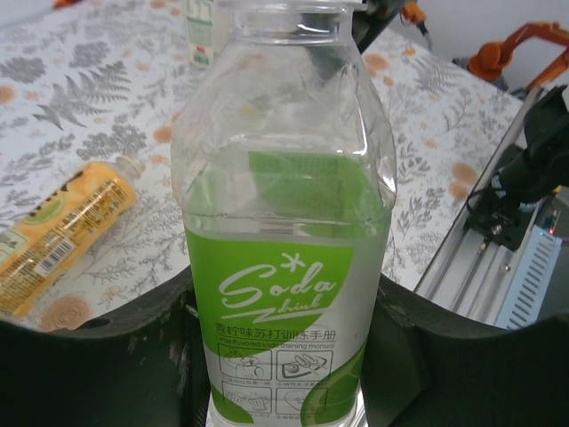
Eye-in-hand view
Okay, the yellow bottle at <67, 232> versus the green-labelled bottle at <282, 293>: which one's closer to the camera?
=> the green-labelled bottle
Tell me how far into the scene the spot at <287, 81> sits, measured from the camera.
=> 8.1 cm
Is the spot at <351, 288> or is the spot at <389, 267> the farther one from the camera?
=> the spot at <389, 267>
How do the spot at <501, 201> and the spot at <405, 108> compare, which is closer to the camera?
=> the spot at <501, 201>
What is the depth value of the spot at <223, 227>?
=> 7.8 cm
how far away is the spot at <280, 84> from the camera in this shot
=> 8.1 cm
